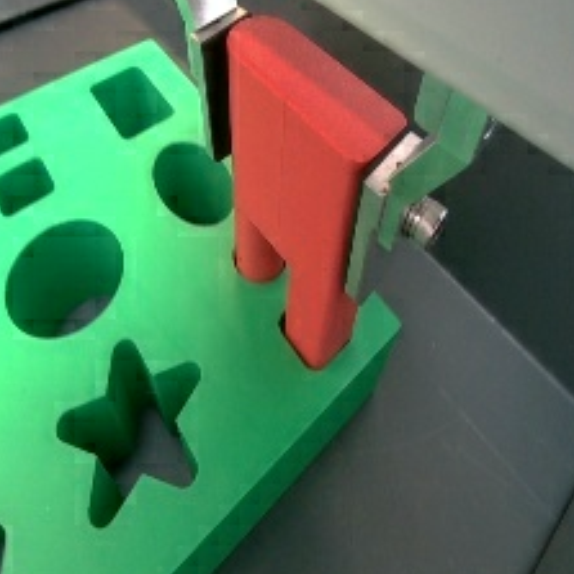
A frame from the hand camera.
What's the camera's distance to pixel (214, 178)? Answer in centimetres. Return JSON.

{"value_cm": 23.7}

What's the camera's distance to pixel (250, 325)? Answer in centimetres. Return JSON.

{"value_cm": 17.9}

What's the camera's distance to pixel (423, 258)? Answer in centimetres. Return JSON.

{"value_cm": 26.9}

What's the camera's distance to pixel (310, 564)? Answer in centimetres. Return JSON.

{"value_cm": 18.3}

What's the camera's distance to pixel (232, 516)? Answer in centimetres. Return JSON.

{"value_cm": 15.0}

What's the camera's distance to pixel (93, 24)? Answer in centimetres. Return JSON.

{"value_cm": 37.2}

